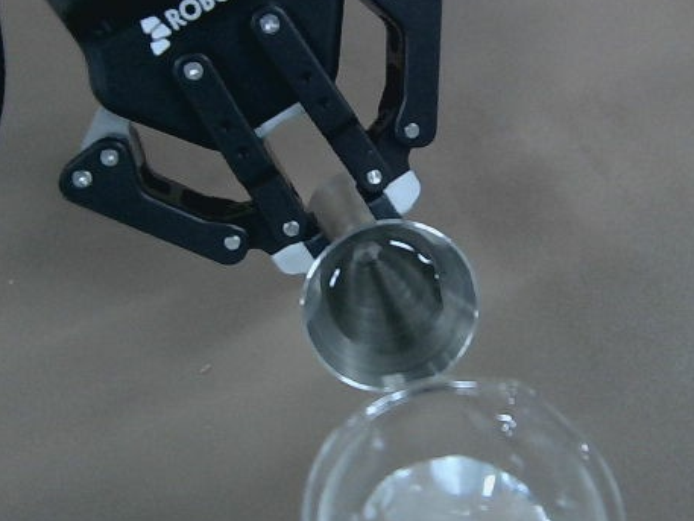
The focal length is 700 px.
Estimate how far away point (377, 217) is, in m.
0.230
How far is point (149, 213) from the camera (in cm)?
21.1
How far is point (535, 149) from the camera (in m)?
0.353
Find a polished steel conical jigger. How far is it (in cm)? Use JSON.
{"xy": [389, 301], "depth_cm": 20.2}
